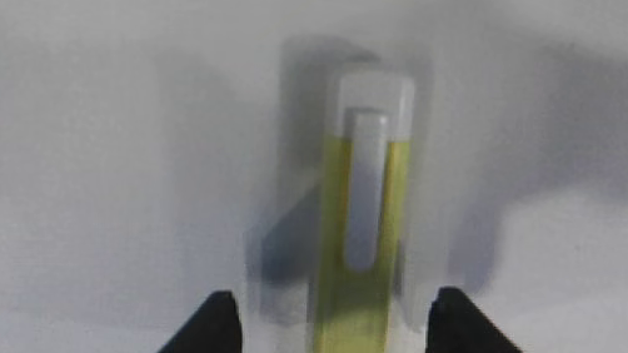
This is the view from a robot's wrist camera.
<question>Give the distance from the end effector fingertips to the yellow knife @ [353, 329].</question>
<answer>0.007 meters.</answer>
